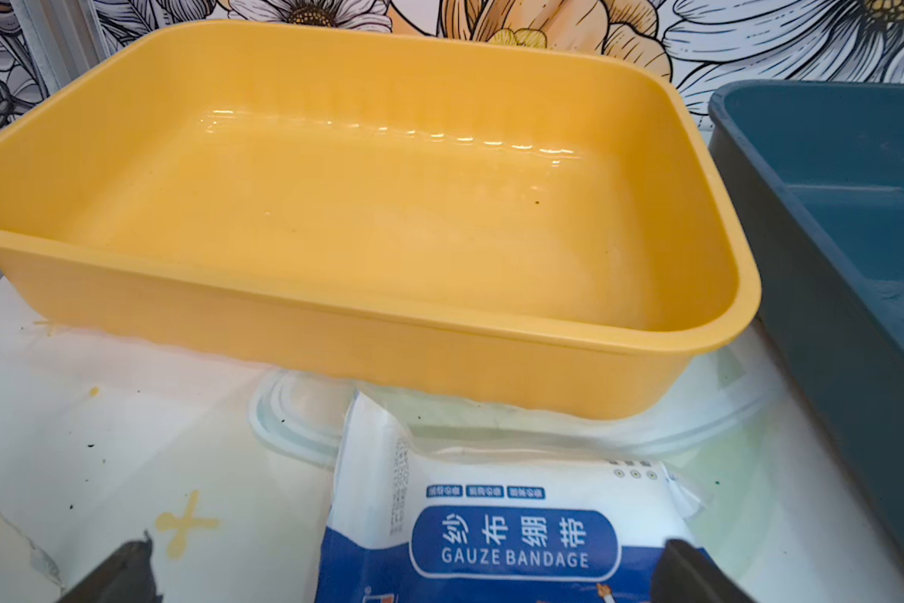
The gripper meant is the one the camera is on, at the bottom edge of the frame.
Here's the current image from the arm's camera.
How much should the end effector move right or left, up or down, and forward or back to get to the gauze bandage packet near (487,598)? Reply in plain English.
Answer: Looks like 0.023 meters right, 0.058 meters down and 0.033 meters forward.
